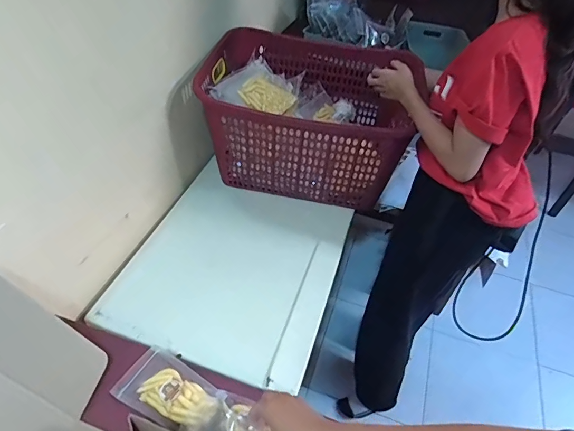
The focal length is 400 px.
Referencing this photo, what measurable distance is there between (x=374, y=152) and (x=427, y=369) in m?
1.097

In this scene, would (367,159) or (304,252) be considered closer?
(367,159)

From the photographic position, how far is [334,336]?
1.599 metres

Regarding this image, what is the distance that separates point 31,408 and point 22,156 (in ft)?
1.443

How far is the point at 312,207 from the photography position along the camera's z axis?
113.2 cm

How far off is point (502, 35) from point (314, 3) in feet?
2.859

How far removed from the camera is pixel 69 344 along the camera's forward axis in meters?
0.614

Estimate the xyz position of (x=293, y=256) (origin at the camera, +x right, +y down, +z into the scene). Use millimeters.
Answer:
(18, 116, 1131)

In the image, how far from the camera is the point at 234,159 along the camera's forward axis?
41.75 inches

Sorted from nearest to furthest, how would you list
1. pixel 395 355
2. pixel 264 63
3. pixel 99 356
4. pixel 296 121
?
1. pixel 99 356
2. pixel 296 121
3. pixel 264 63
4. pixel 395 355

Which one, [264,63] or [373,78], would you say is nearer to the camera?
[373,78]

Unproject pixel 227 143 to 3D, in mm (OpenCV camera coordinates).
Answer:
(-152, -182, 1022)

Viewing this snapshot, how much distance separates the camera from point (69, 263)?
0.817 m

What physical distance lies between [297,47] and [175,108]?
43.0 centimetres

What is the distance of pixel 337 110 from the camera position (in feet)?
3.880

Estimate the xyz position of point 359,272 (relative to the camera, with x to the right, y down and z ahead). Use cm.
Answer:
(38.3, 30.0, 213.4)

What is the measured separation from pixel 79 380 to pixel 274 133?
0.628 metres

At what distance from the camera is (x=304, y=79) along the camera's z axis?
1241 millimetres

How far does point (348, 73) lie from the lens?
48.45 inches

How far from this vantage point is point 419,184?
119.3cm

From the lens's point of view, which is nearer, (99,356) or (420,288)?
(99,356)

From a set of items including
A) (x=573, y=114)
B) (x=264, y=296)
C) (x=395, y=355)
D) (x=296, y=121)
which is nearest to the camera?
(x=296, y=121)

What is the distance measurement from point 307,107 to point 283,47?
18.8 cm
